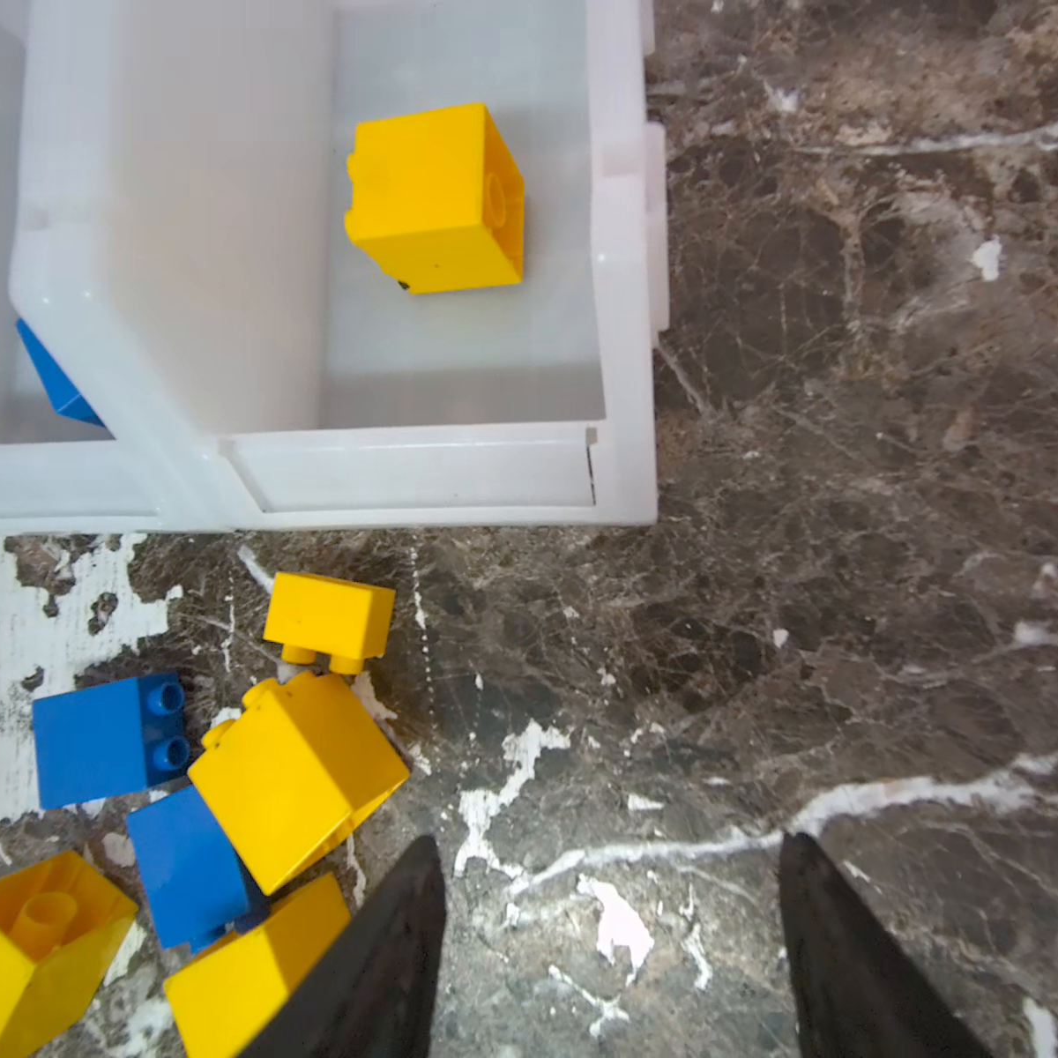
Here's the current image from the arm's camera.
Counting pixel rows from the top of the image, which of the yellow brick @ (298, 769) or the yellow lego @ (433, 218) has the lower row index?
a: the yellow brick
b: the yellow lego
b
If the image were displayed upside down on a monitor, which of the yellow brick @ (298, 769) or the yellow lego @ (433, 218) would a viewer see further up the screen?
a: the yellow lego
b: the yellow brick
b
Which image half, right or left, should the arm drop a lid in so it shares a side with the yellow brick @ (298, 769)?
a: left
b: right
a
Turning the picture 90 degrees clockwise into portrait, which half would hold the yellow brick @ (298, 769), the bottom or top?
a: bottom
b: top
b
